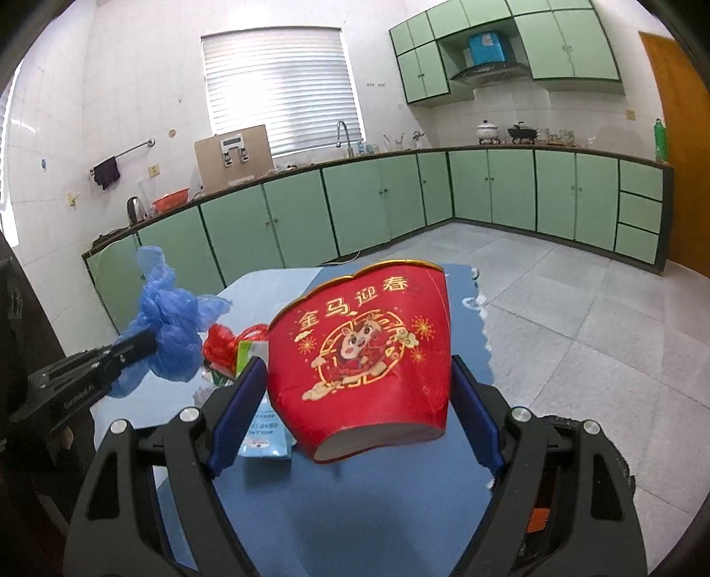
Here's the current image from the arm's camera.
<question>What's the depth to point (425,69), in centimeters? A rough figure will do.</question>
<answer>Roughly 203 centimeters</answer>
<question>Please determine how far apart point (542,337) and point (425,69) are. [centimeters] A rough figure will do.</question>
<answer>Roughly 269 centimeters</answer>
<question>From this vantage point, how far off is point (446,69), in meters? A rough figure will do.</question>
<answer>Roughly 1.88 meters</answer>
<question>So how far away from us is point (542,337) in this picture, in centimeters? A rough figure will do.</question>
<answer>Roughly 93 centimeters</answer>
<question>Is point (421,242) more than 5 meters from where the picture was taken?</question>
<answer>Nope</answer>
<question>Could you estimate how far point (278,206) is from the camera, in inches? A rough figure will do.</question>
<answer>Roughly 67 inches</answer>
